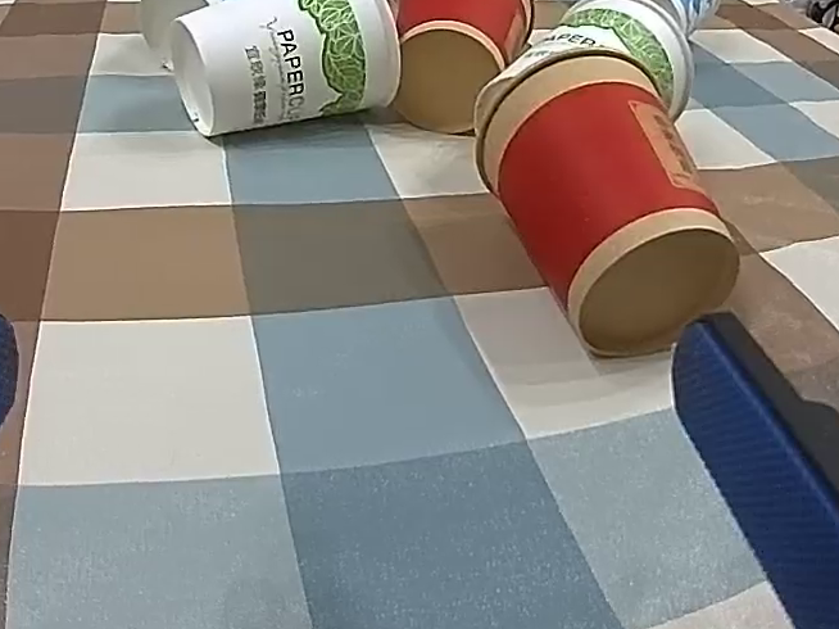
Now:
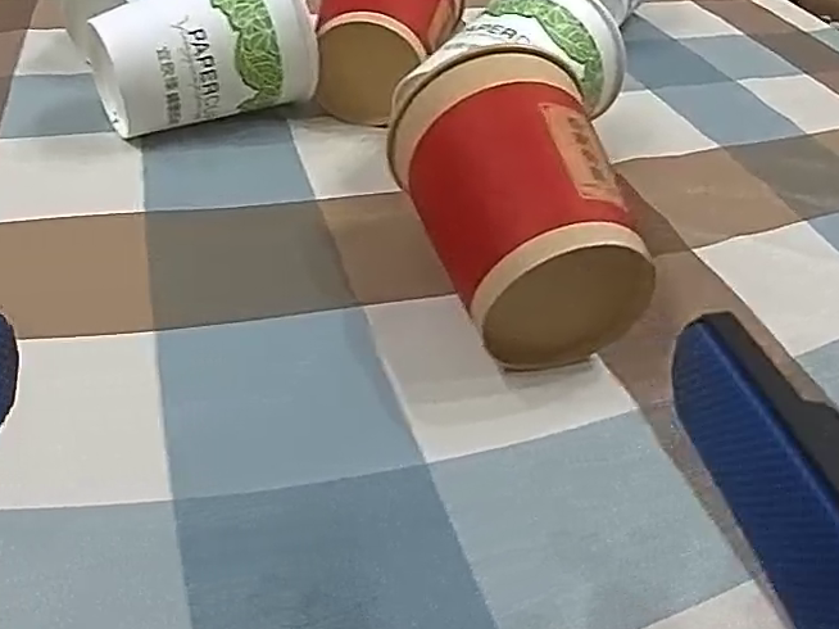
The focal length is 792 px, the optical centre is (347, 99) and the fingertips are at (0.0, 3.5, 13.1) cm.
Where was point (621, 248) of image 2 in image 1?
[711, 232]
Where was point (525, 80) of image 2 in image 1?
[611, 80]
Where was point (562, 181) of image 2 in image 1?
[652, 172]
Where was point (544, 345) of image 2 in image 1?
[632, 334]
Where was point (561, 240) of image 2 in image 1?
[656, 225]
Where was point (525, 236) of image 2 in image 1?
[620, 222]
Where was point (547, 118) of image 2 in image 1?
[635, 114]
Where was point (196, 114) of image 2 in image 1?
[281, 115]
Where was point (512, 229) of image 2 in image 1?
[604, 218]
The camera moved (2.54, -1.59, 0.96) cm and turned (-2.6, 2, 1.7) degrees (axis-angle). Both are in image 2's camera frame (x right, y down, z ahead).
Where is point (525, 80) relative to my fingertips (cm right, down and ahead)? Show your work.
Same point in image 1: (611, 80)
Lens distortion: too large to triangulate
Estimated depth: about 27.7 cm
Right of the camera = (x - centre x) * depth / focal length = (525 - 347) * 27.7 / 792 = 6.2 cm
Down from the camera = (y - centre y) * depth / focal length = (80 - 99) * 27.7 / 792 = -0.7 cm
From the fingertips = (right, down, depth) - fingertips = (6.2, -0.7, 27.7) - (0.0, 3.5, 13.1) = (6.2, -4.2, 14.6) cm
Between the fingers? no
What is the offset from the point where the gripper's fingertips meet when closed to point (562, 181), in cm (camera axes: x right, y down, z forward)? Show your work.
Same point in image 1: (652, 172)
Lens distortion: too large to triangulate
Estimated depth: about 24.1 cm
Right of the camera: about 6.7 cm
Down from the camera: about 2.6 cm
From the fingertips = (right, down, depth) - fingertips = (6.7, 2.6, 24.1) - (0.0, 3.5, 13.1) = (6.7, -0.9, 11.0) cm
Between the fingers? no
